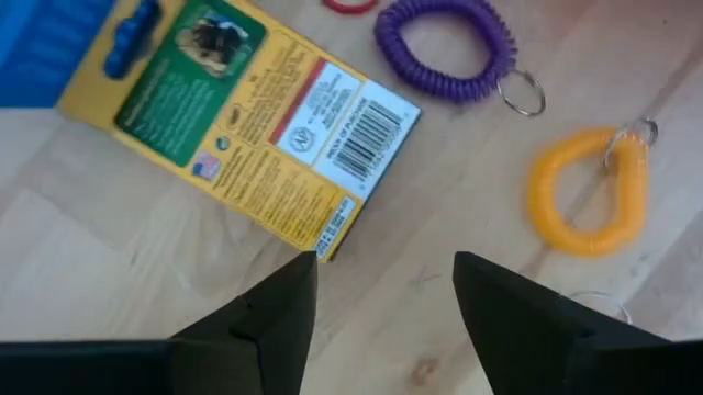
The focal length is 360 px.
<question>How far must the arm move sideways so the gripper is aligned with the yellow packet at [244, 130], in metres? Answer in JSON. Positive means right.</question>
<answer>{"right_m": -0.052}</answer>
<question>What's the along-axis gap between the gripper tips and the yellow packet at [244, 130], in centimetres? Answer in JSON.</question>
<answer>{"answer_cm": 3.8}</answer>
